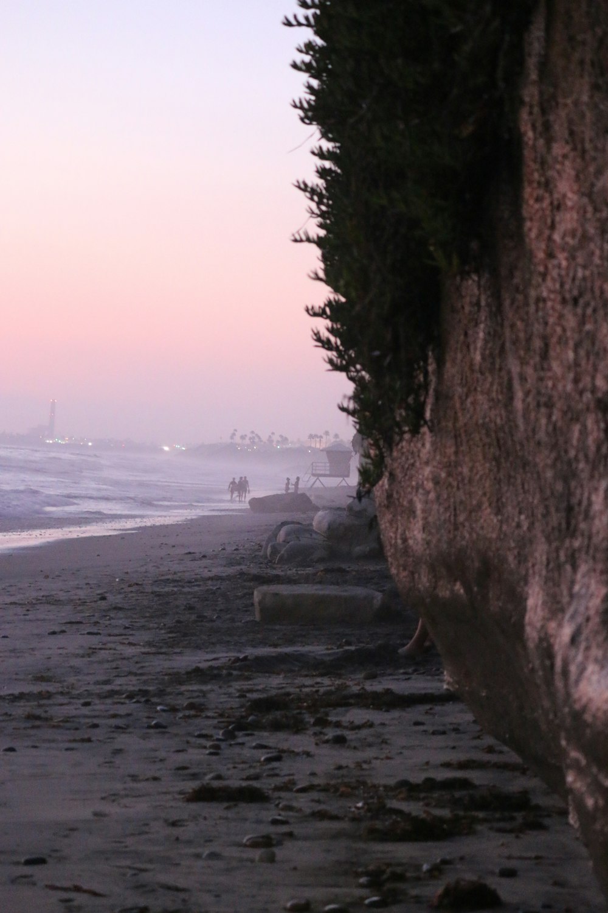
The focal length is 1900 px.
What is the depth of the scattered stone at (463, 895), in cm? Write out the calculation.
Opposite edges: (432, 904), (502, 904)
True size ≈ 22.9 cm
Size in pixels = 502 − 432 = 70 px
Depth = focal length × true size ÷ size in pixels = 1900 × 22.9 ÷ 70 = 621.6 cm
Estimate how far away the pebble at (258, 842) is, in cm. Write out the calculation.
Opposite edges: (242, 843), (274, 841)
True size ≈ 12.1 cm
Size in pixels = √((274 − 242)² + (843 − 841)²) = 32 px
Depth = focal length × true size ÷ size in pixels = 1900 × 12.1 ÷ 32 = 718.4 cm
